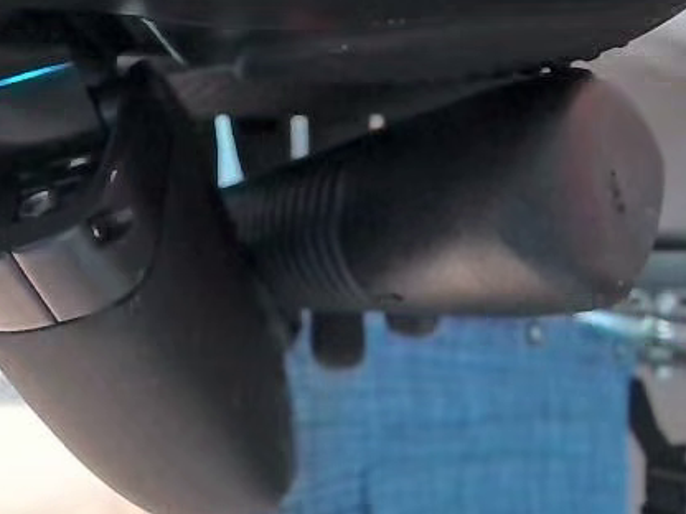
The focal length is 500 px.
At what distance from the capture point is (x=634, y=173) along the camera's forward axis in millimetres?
81

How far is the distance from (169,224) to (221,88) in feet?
0.105

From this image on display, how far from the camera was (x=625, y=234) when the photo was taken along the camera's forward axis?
7.8cm

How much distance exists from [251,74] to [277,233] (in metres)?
0.028

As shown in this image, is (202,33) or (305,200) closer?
(202,33)

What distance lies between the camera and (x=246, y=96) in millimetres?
85

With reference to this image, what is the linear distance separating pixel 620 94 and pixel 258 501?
0.287ft

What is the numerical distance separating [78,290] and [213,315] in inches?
0.77

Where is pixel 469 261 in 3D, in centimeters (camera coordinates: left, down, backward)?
(-1.7, 0.1, -7.3)

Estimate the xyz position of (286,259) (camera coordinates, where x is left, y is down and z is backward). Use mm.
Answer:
(10, 0, -83)

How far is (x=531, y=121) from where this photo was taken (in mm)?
72

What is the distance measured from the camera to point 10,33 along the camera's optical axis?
4.8 centimetres

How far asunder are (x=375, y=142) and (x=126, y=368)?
5.1cm

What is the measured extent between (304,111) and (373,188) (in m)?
0.026

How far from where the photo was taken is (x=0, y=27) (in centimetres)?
4.8

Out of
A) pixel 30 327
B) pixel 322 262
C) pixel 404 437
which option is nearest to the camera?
pixel 30 327

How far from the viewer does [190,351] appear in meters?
0.066

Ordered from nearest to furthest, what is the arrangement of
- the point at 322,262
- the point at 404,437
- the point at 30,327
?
the point at 30,327 → the point at 322,262 → the point at 404,437

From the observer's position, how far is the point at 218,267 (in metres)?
0.070

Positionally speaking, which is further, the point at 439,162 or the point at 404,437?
the point at 404,437

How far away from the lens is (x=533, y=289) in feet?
0.242

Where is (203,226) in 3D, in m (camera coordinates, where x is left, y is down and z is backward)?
(0.020, -0.004, -0.068)

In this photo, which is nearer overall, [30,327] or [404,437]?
[30,327]
